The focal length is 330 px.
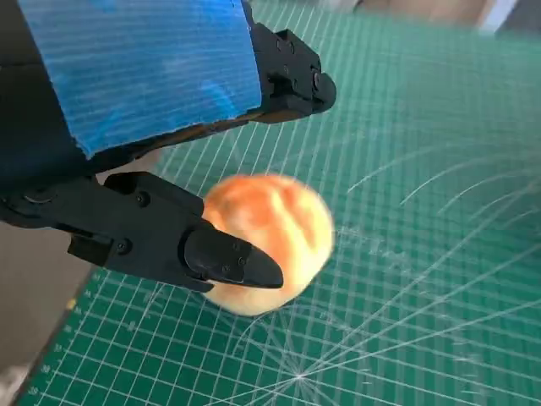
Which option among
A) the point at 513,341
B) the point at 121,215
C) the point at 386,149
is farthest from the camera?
the point at 386,149

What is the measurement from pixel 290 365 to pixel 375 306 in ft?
0.182

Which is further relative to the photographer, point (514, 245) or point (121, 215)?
point (514, 245)

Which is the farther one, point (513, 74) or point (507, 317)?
point (513, 74)

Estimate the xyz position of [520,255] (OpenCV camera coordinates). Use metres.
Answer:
(0.149, 0.030, 0.195)

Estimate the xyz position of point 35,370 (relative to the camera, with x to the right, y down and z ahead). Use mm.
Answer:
(-113, 80, 159)

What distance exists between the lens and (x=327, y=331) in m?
0.172

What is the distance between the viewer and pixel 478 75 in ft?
0.918

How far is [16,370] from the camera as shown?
160 millimetres

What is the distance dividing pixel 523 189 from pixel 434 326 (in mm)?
120

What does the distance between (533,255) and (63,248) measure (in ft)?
0.911

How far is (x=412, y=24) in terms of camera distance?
31.9 centimetres

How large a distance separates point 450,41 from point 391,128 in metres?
0.136

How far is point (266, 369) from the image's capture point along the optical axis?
162 mm

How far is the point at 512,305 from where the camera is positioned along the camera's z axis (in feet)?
0.589

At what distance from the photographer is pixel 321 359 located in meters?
0.165

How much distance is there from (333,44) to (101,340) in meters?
0.292

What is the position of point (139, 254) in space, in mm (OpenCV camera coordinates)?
(-33, 12, 83)

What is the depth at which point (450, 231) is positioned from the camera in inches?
8.00

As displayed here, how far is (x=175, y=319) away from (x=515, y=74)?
33.0 cm

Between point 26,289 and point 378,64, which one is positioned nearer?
point 26,289

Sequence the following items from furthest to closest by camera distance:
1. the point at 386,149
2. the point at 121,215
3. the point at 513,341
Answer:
the point at 386,149 → the point at 513,341 → the point at 121,215

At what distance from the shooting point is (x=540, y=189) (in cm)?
22.0
